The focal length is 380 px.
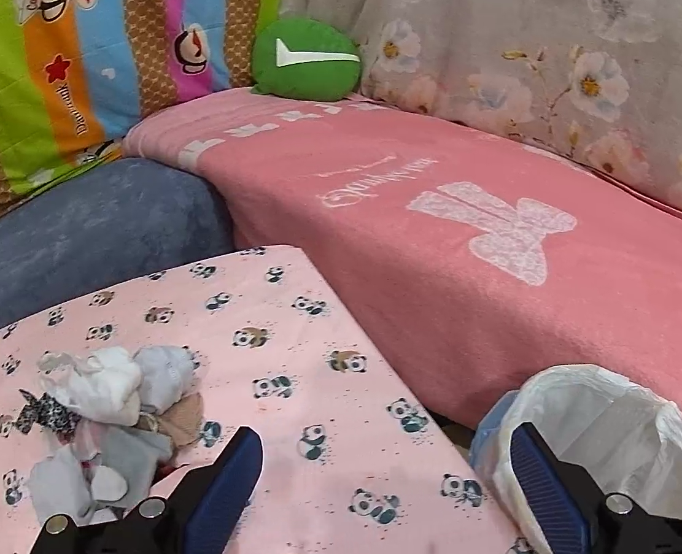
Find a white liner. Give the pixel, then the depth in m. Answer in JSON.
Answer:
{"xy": [619, 448], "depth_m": 0.320}

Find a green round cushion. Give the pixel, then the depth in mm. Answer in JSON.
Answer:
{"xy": [306, 58], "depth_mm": 1029}

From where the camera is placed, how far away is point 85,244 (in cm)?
54.1

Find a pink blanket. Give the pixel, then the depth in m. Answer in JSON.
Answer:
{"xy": [502, 270], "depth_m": 0.410}

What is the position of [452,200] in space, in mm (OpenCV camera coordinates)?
(165, -118, 548)

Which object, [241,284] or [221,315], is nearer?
[221,315]

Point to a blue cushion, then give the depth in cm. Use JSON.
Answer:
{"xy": [72, 245], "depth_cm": 52.8}

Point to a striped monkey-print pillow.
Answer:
[11, 86]

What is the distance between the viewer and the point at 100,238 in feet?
1.839

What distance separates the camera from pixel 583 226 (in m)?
0.539

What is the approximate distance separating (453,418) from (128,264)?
0.594 m

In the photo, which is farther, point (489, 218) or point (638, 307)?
point (489, 218)

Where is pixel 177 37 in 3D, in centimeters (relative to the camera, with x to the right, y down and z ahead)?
(-44.2, -63.6, 77.9)

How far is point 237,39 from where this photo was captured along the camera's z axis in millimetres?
957

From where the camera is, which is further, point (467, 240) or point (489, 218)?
point (489, 218)

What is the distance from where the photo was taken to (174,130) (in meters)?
0.801

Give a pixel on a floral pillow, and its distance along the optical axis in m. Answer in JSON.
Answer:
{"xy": [594, 49], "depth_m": 0.623}

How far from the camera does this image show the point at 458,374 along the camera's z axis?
1.493 feet

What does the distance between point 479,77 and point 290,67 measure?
0.550 meters

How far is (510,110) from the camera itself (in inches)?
34.35

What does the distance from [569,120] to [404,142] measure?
1.472 ft

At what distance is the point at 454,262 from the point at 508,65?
0.720m

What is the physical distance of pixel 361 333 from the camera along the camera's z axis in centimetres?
38.5
